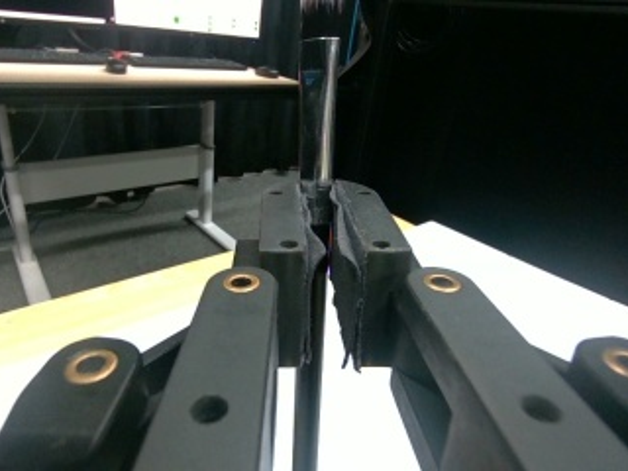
[request] Let me know the depth of the spot at pixel <407, 34>. No need to be exact.
[reply] approximately 136 cm
[request] Let me know the depth of the spot at pixel <534, 118>. No need to be exact.
[reply] approximately 106 cm
[request] Let me know the depth of the spot at pixel <116, 326>. No need to be exact.
[reply] approximately 39 cm
[request] Let me know the depth of the spot at pixel <26, 128>. No need to be exact.
[reply] approximately 156 cm
[request] Let me know the depth of the spot at pixel <574, 303>. No need to be exact.
[reply] approximately 52 cm
[request] Let me know the depth of the spot at pixel <277, 32>. No need to be exact.
[reply] approximately 225 cm
[request] What distance is the spot at pixel <548, 67> from the camera at? No need to be exact.
[reply] approximately 103 cm
[request] what's the real distance the spot at pixel <26, 128> to the spot at pixel <116, 326>
No need to be exact.
[reply] approximately 157 cm
